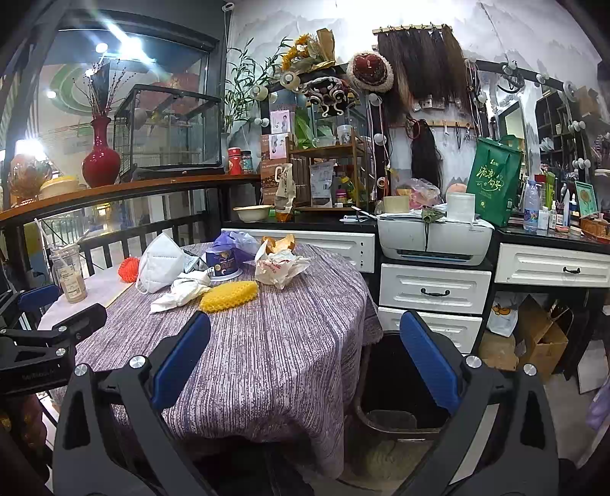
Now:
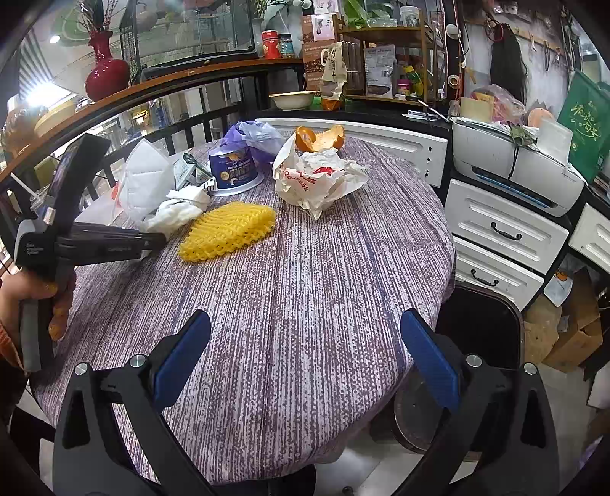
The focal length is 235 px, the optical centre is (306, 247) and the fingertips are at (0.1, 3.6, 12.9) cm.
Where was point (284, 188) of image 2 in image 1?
[262, 271]
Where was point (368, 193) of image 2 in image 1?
[312, 275]
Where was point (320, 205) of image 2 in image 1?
[283, 281]
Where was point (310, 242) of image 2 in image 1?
[279, 300]
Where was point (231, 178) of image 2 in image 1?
[222, 269]
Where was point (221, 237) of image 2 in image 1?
[226, 298]
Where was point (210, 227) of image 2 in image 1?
[217, 294]
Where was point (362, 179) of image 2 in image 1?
[307, 265]
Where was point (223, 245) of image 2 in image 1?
[228, 302]
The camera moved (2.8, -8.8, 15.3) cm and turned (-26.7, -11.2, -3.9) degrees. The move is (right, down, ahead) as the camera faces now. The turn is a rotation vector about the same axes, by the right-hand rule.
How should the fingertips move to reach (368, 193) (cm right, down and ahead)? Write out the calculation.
Same point in image 1: (312, 275)
Lens distortion: too large to triangulate
Depth by eye ≈ 29.1 cm
Right of the camera ≈ 7.9 cm
Down from the camera ≈ -7.0 cm
From the fingertips = (right, down, depth) - fingertips = (7.9, -7.0, 29.1) - (0.1, 3.6, 12.9) = (7.8, -10.6, 16.2) cm
Would the fingertips close on that exact spot? no
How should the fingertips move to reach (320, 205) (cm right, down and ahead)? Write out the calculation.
Same point in image 1: (283, 281)
Lens distortion: small
With the camera's turn undone = (283, 281) rotated by (26.7, 11.2, 3.9) degrees = (331, 168)
Shift in y = 168 - 205 = -37 px
Pixels from centre = 168 - 247 = -79 px
Depth = (focal length · move down - pixels from centre · move ahead) / shift = (235 · (-8.8) - (-79) · 15.3) / (-37) = (-2068 - (-1208.7)) / (-37) = -859.3 / (-37) = 23.2 cm
Right of the camera = (x - centre x) · depth / focal length = (320 - 306) · 23.2 / 235 = 1.4 cm
Down from the camera = (y - centre y) · depth / focal length = (205 - 247) · 23.2 / 235 = -4.1 cm
From the fingertips = (right, down, depth) - fingertips = (1.4, -4.1, 23.2) - (0.1, 3.6, 12.9) = (1.3, -7.7, 10.3) cm
Would the fingertips close on that exact spot? no
